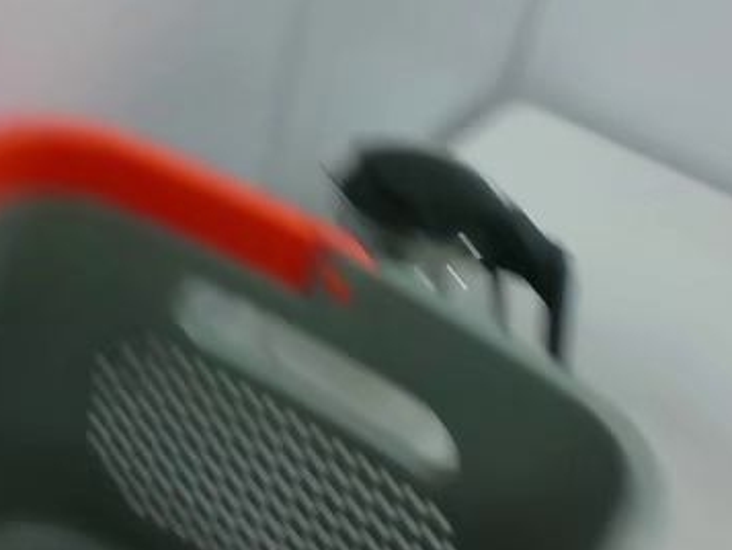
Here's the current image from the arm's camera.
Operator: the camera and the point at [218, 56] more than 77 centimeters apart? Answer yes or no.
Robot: No.
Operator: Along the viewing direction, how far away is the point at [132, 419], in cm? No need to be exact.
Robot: About 49 centimeters.
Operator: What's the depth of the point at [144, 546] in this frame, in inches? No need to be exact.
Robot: About 20 inches.
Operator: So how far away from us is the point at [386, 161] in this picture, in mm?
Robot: About 606 millimeters.
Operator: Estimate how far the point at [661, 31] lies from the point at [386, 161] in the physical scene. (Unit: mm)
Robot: About 387 millimeters.
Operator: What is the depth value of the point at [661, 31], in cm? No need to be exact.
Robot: About 92 centimeters.
